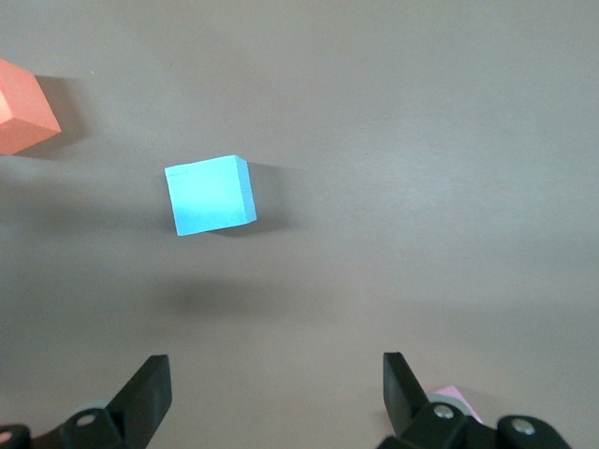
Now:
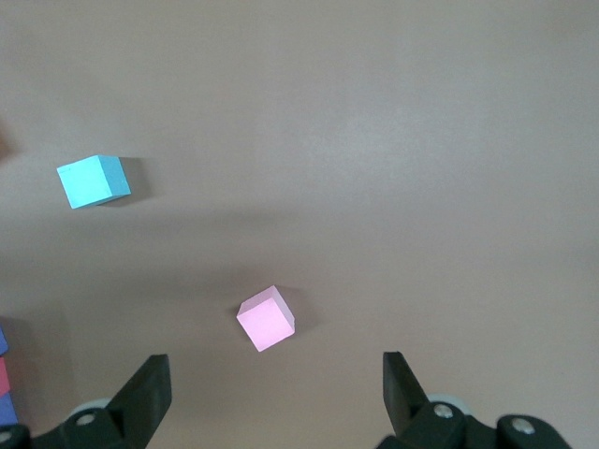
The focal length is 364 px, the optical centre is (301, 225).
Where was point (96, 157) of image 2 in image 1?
[232, 159]
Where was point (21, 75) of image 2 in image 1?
[125, 26]
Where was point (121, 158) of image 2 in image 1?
[250, 164]
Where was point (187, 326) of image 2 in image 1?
[306, 431]
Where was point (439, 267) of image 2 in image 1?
out of view
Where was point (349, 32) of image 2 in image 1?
out of view
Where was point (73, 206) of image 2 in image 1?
[180, 230]
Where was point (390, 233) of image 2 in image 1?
out of view
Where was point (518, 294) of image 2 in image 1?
out of view
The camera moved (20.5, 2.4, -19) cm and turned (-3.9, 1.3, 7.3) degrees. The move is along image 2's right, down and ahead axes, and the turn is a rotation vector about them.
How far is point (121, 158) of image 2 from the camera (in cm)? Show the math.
Same point in image 1: (250, 164)
Lens distortion: small
With the camera's turn undone = (250, 164) rotated by (3.9, -1.3, -7.3) degrees = (232, 146)
Parallax in x = 232 - 121 = 111 px
Pixels from centre = 232 - 301 = -69 px
Depth = (focal length × move right - pixels from centre × move ahead) / parallax = (364 × 20.5 - (-69) × (-19)) / 111 = (7462 - 1311) / 111 = 6151 / 111 = 55.4 cm
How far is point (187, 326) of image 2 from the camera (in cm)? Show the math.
Same point in image 1: (306, 431)
Lens distortion: small
With the camera's turn undone = (306, 431) rotated by (3.9, -1.3, -7.3) degrees = (321, 398)
Parallax in x = 321 - 187 = 134 px
Pixels from centre = 321 - 301 = 20 px
Depth = (focal length × move right - pixels from centre × move ahead) / parallax = (364 × 20.5 - 20 × (-19)) / 134 = (7462 - (-380)) / 134 = 7842 / 134 = 58.5 cm
